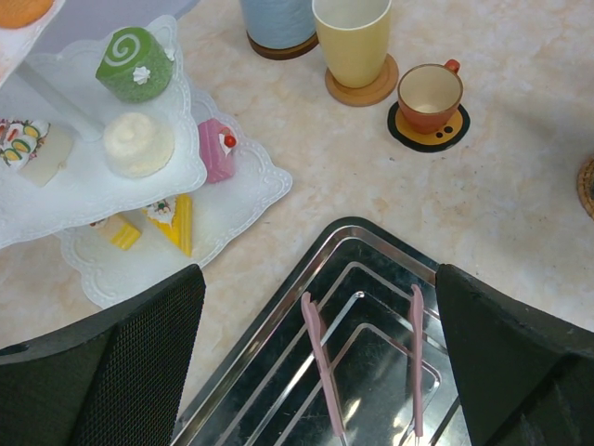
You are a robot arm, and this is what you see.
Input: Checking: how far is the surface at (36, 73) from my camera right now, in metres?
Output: 0.302 metres
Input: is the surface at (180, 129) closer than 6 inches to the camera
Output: no
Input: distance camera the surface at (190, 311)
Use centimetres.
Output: 13.5 centimetres
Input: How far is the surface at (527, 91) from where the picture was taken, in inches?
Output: 17.5 inches
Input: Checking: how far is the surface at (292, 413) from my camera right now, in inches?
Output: 14.5 inches
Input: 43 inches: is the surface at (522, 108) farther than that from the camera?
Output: no
